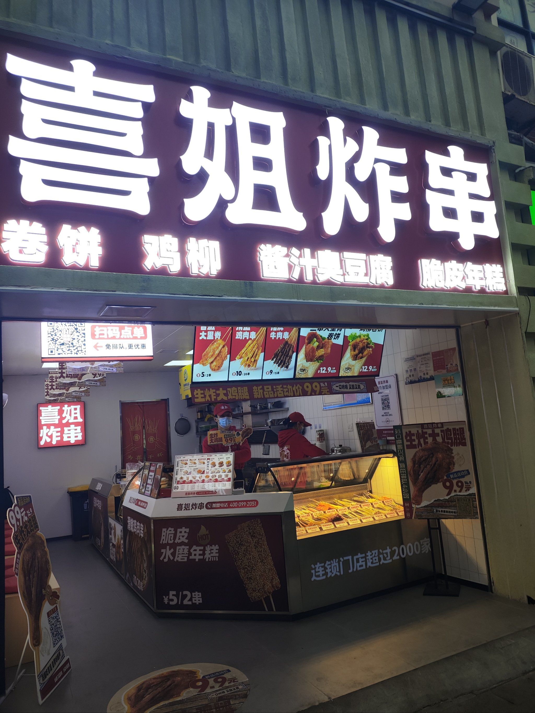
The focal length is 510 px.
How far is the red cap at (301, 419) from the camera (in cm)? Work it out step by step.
Endpoints: (288, 416), (311, 424)
True size ≈ 26.4 cm
Size in the image = √((311 - 288)² + (424 - 416)²) = 24 px
Distance = focal length · true size / size in the image = 510 · 26.4 / 24 = 561.0 cm
